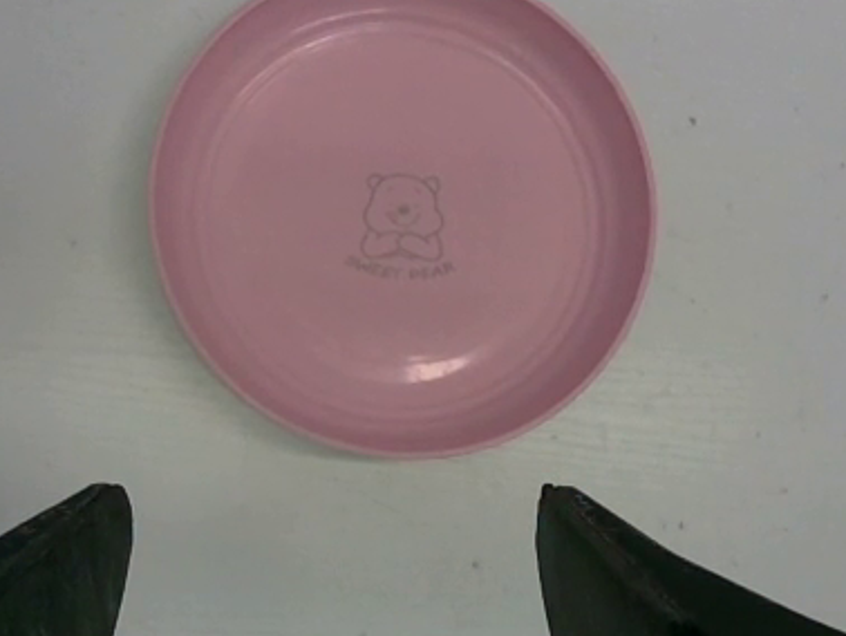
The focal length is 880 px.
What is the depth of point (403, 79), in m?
0.363
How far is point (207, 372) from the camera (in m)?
0.356
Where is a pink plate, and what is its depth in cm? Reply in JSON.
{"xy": [406, 204], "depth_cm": 36.3}
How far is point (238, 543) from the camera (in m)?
0.355
